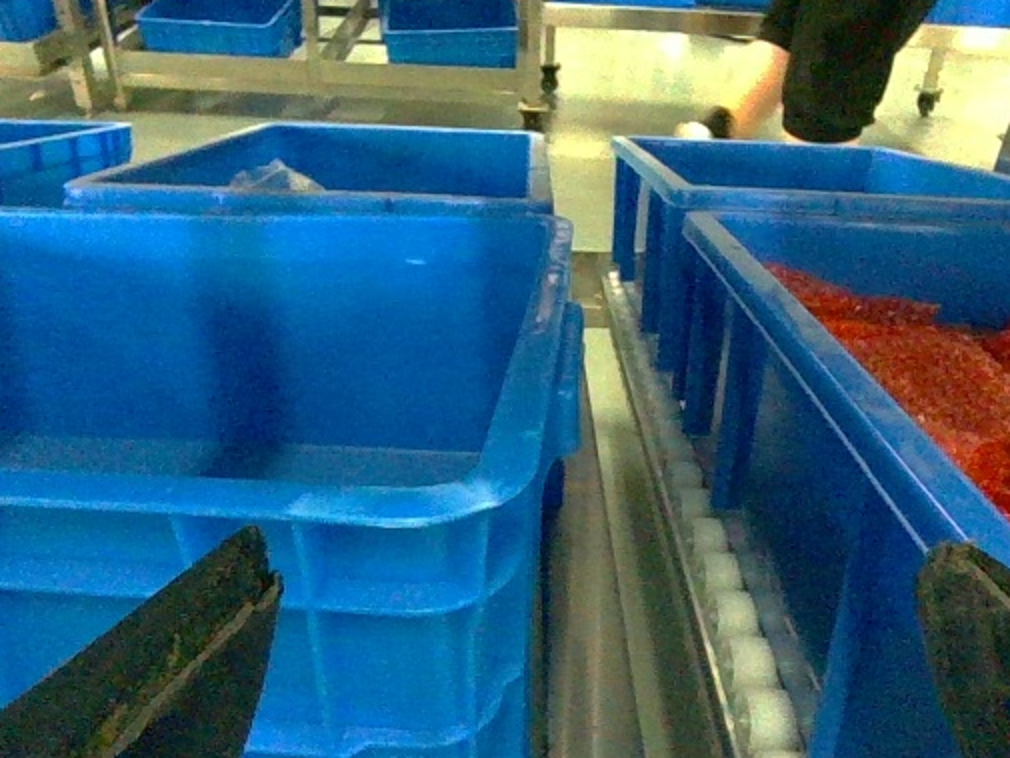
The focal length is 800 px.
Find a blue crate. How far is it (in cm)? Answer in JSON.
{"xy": [393, 163], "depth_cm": 98.0}
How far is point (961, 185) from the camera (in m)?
0.81
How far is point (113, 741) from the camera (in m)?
0.07
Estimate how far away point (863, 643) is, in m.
0.29
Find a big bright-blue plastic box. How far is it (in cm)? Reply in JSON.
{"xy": [833, 489], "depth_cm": 31.5}
